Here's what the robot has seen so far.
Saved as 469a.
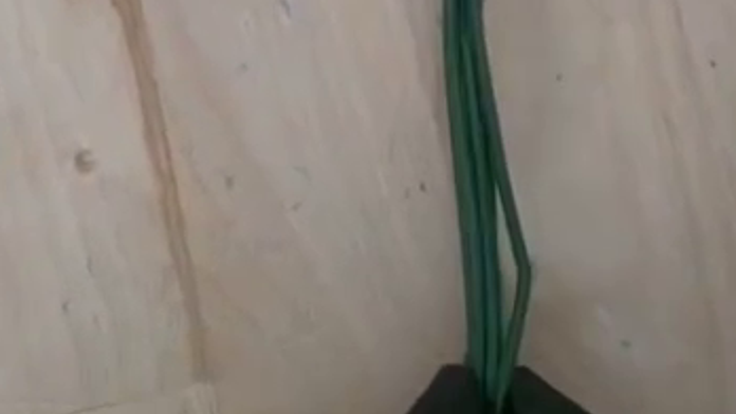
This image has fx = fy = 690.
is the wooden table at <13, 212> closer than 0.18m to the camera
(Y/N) Y.
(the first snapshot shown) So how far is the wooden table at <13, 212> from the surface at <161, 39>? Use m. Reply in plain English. Just about 0.037m.
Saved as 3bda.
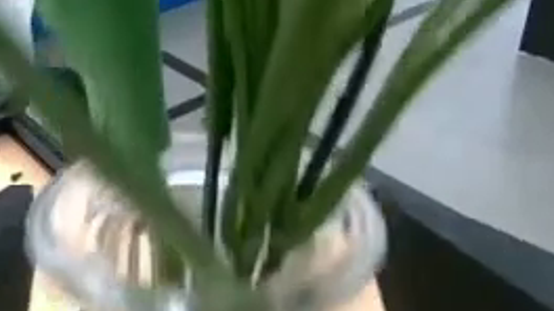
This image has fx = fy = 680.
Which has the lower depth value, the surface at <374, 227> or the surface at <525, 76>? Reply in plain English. The surface at <374, 227>, I think.
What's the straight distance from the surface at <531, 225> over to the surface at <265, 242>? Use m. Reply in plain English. I'd say 1.911m.
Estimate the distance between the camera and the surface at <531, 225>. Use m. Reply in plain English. Close to 1.894m.
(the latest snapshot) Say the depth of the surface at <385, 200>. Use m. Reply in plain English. Maybe 0.109m.
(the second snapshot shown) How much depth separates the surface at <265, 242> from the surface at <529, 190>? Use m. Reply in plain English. 1.921m behind.
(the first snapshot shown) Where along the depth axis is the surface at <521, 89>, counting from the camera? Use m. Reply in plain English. The depth is 0.110m.
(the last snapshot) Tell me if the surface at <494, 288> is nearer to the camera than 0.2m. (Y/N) Y.
